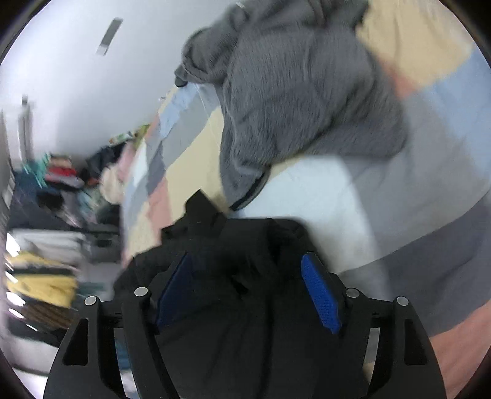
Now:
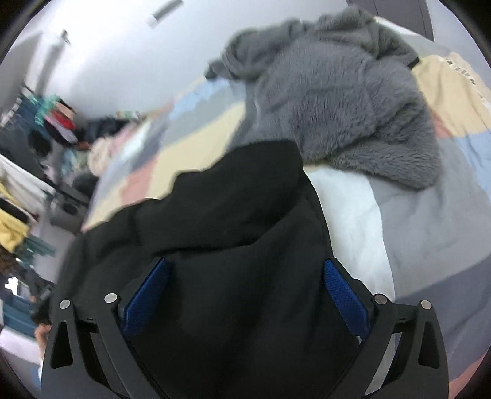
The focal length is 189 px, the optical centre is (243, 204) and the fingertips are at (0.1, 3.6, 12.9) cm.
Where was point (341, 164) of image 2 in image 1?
[313, 153]
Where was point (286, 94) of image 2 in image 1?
[248, 105]
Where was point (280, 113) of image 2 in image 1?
[250, 121]
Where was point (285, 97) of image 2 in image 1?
[249, 108]
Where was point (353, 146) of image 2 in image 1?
[318, 138]
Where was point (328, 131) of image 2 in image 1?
[292, 132]
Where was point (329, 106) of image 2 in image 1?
[285, 111]
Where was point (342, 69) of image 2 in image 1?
[287, 69]
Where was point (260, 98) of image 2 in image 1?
[230, 107]
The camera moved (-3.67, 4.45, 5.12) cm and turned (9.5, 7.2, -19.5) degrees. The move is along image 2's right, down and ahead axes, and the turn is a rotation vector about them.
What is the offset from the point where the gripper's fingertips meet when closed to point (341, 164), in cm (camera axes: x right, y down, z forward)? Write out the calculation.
In image 1: (313, 153)
Lens distortion: too large to triangulate
Estimated depth ≈ 18.0 cm
Right of the camera ≈ 10.4 cm
Down from the camera ≈ -4.3 cm
From the fingertips = (right, down, depth) - fingertips = (10.4, -4.3, 18.0) - (0.1, 3.6, 12.9) = (10.3, -7.9, 5.1) cm
Between the fingers? no
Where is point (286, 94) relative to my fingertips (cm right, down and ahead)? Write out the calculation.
In image 1: (248, 105)
Lens distortion: too large to triangulate
Estimated depth ≈ 19.6 cm
Right of the camera ≈ 5.2 cm
Down from the camera ≈ -13.4 cm
From the fingertips = (right, down, depth) - fingertips = (5.2, -13.4, 19.6) - (0.1, 3.6, 12.9) = (5.1, -17.0, 6.7) cm
Between the fingers? no
